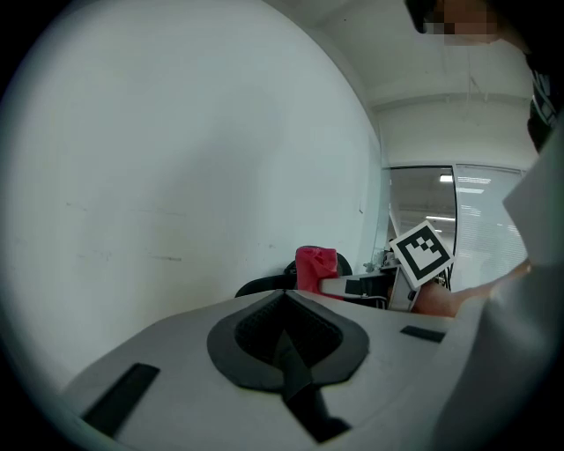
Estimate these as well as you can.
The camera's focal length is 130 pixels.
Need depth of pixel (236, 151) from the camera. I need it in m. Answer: ~0.326 meters
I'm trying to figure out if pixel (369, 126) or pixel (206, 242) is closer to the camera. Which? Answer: pixel (206, 242)
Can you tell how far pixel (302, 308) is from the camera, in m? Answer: ~0.082 meters
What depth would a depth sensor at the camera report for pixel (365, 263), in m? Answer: ~1.015 meters
